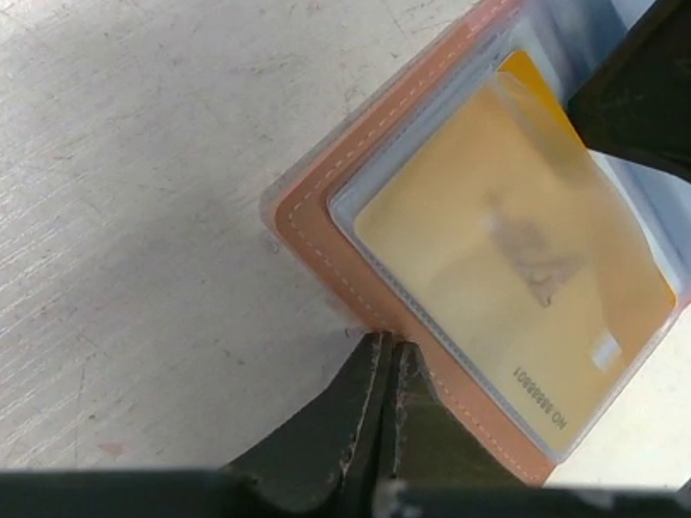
the gold card seen at (503, 228) grasp width	55 millimetres
